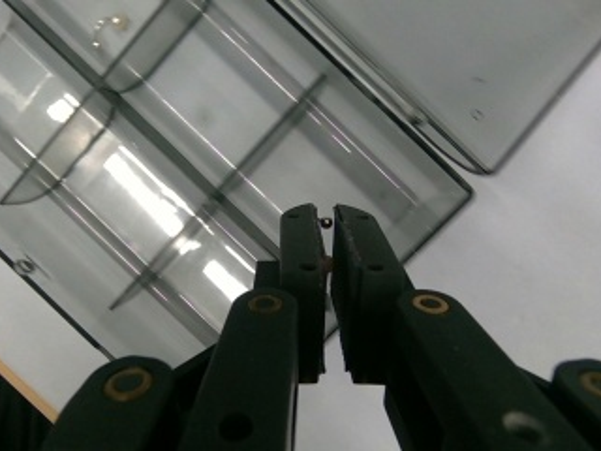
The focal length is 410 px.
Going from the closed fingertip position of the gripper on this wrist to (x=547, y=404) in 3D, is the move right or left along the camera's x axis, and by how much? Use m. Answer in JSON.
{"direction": "right", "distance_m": 0.023}

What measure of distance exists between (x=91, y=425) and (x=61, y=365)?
16.5 cm

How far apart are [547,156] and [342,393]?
0.130 meters

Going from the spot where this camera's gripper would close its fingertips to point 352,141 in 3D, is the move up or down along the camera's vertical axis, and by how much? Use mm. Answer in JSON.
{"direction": "up", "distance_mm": 40}

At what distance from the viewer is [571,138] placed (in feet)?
0.537

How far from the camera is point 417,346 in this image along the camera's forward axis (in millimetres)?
62

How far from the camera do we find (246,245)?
0.568 ft

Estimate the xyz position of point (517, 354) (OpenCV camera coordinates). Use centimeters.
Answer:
(9.2, 5.4, 17.4)

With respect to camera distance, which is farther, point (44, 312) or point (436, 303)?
point (44, 312)

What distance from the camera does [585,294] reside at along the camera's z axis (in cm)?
17.0

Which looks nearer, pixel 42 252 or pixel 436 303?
pixel 436 303

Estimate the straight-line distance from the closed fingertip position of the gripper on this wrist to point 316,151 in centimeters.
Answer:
6.6

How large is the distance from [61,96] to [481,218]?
18.3cm

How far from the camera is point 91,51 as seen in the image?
0.548 ft

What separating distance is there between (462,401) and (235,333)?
3.2 cm

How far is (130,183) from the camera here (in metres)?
0.172

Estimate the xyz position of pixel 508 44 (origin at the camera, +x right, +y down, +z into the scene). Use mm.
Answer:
(81, -71, 161)

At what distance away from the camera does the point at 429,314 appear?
0.221ft

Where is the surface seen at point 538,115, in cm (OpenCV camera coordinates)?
(9.4, -4.4, 16.3)

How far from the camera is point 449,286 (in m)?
0.172

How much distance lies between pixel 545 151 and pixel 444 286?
0.067 metres

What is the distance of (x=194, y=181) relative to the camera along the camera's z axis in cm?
17.1

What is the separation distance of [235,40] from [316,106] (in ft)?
0.138

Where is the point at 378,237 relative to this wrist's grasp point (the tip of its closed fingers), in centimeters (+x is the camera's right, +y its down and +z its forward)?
(1.0, -0.4, -2.7)

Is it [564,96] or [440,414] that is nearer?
[440,414]
